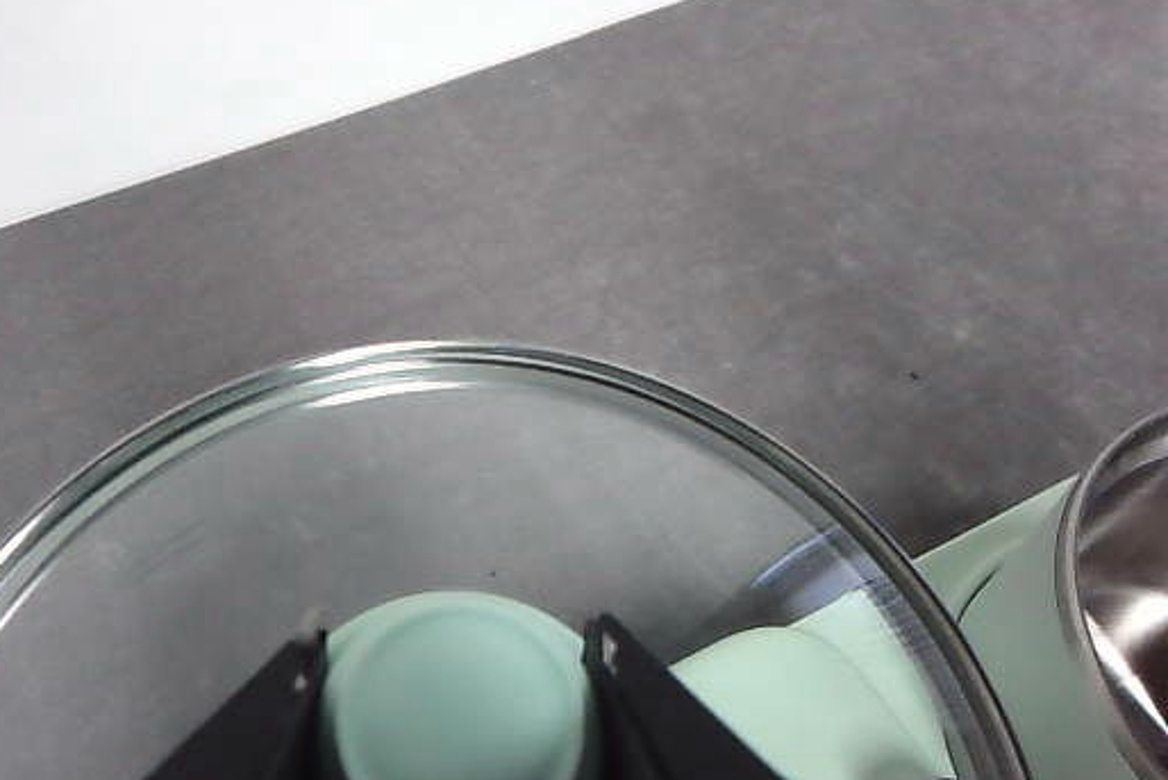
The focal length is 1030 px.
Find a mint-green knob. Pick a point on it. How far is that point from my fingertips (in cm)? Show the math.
Where the fingertips would meet: at (466, 656), depth ≈ 12.3 cm
Mint-green knob: at (457, 747), depth ≈ 10.1 cm
Forward = object depth - fingertip depth = 10.1 - 12.3 = -2.2 cm
Right of the fingertips ≈ -0.1 cm
Down from the fingertips ≈ 0.4 cm
Distance = √(forward² + right² + down²) = √((-2.2)² + (-0.1)² + 0.4²) = 2.2 cm
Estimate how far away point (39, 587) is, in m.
0.154
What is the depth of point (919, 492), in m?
0.453
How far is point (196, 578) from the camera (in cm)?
20.1
